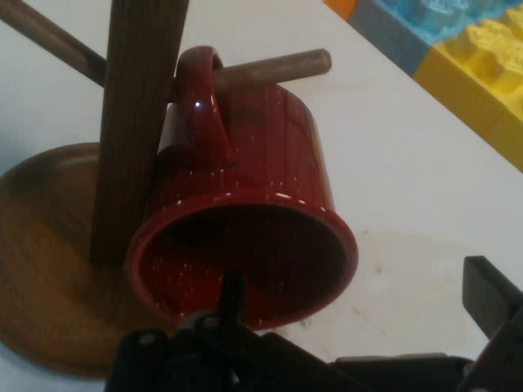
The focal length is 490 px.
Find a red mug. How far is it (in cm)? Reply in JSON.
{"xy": [240, 199], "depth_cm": 18.8}
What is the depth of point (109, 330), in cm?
25.8
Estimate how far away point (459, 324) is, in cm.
34.8
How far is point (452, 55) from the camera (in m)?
0.793
